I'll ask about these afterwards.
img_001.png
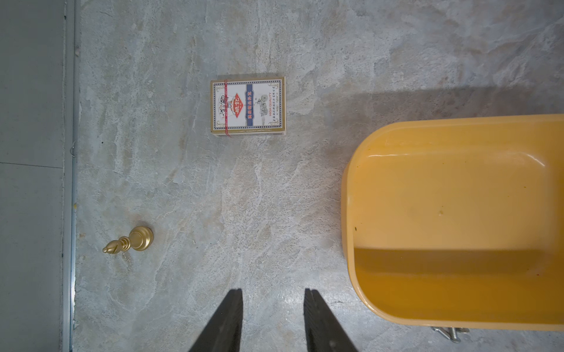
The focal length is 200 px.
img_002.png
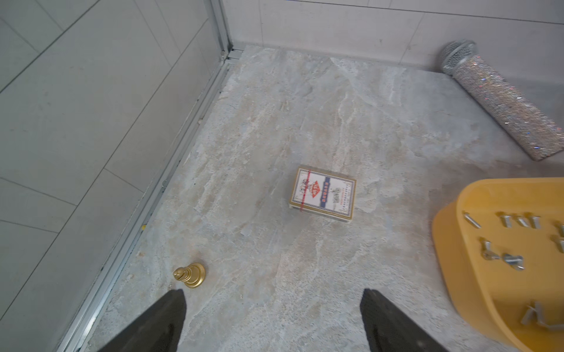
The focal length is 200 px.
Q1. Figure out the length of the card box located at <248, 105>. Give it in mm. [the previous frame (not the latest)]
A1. 85 millimetres

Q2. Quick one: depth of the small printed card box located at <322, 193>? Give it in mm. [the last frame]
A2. 275 millimetres

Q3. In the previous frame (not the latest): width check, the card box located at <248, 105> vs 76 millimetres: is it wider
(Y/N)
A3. N

